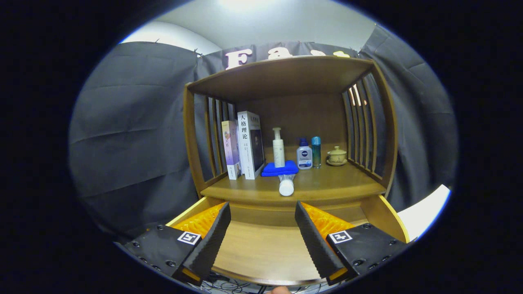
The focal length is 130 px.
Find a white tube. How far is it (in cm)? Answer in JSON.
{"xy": [286, 187], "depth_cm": 31.1}
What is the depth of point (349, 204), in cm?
30.5
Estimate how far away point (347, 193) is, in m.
0.27
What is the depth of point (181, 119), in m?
0.83
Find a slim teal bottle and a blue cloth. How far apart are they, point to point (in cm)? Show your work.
Slim teal bottle: at (316, 142), depth ≈ 48.6 cm
Blue cloth: at (289, 170), depth ≈ 47.3 cm
Offset in the image plane ≈ 16.1 cm
Depth offset = 48.6 - 47.3 = 1.3 cm
Distance = sqrt(offset in the image plane^2 + depth offset^2) = sqrt(16.1^2 + 1.3^2) = 16.2 cm
